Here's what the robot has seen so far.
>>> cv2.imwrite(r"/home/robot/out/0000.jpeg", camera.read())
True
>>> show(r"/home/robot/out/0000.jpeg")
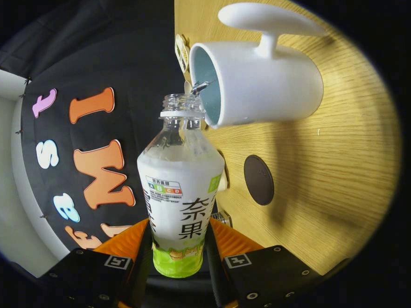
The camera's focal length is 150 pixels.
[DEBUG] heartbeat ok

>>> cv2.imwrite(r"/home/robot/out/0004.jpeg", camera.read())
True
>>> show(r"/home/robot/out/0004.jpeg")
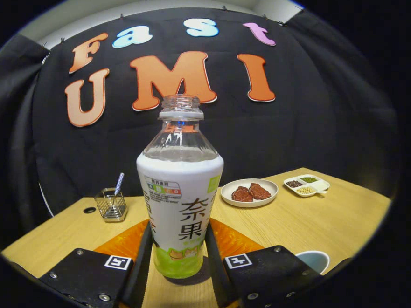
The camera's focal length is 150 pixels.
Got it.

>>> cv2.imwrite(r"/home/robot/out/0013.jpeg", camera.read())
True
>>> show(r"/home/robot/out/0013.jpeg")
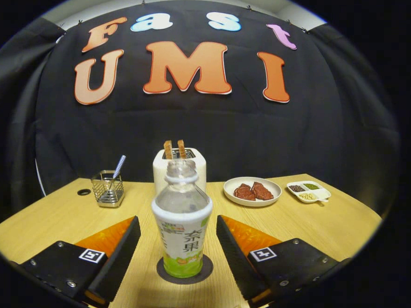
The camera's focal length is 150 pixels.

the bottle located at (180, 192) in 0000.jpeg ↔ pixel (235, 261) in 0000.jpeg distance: 2.4 in.
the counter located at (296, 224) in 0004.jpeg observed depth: 9.8 in.
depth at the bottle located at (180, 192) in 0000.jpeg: 3.2 in.
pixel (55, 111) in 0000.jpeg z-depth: 18.3 in.
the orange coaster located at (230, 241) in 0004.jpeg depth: 3.8 in.
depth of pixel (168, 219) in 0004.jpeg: 3.5 in.
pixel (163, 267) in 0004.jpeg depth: 4.4 in.
